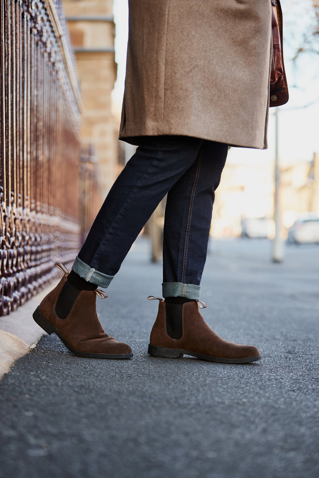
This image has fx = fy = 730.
(1) I'd like the real length of the brown suede chelsea boot located at column 193, row 336, please.
Solution: About 1 ft
